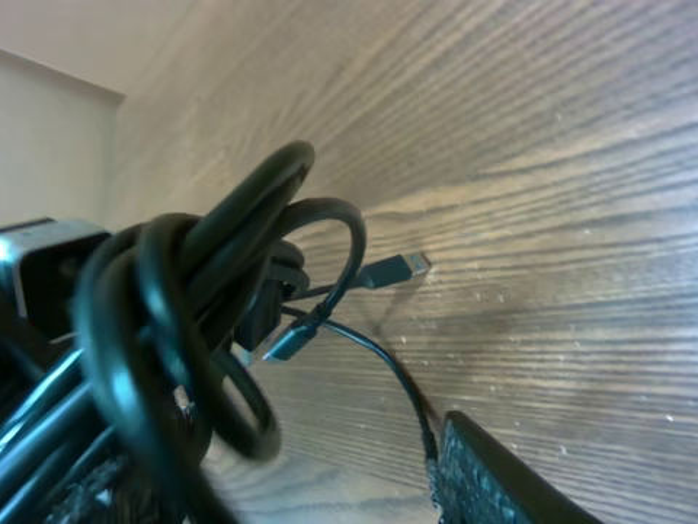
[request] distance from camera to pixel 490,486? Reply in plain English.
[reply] It's roughly 2.7 inches from the lens.
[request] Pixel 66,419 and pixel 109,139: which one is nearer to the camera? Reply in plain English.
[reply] Should be pixel 66,419.
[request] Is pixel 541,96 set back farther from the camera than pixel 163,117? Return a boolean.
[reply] false
